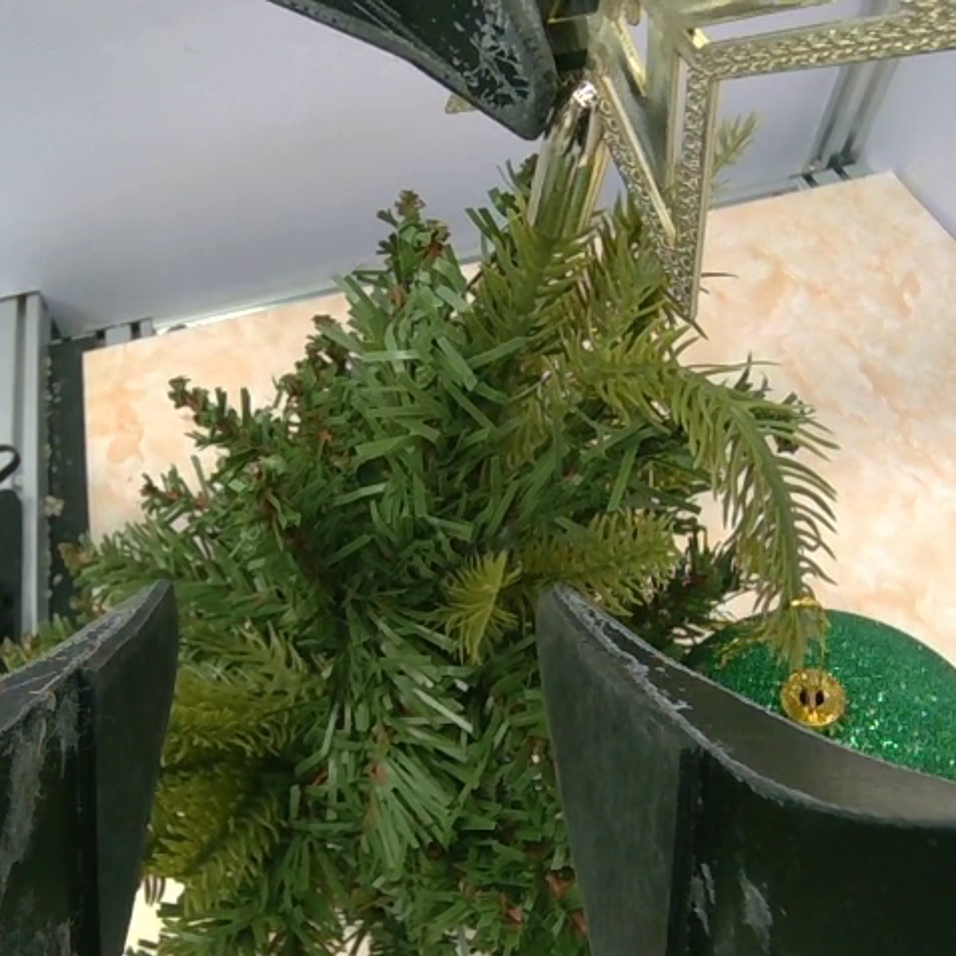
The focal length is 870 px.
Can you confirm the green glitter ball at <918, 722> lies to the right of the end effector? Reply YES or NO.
YES
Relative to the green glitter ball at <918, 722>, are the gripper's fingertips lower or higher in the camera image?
higher
